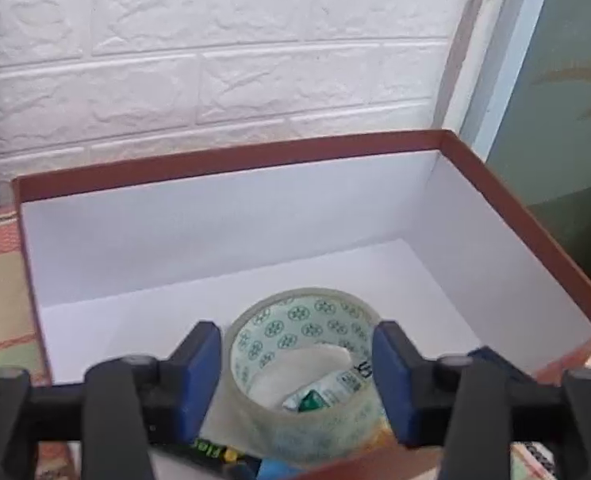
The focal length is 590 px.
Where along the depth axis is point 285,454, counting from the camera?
28.1 cm
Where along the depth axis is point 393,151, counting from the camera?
39.3 cm
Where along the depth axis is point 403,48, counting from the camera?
58.9 cm
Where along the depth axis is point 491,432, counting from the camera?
7.8 cm
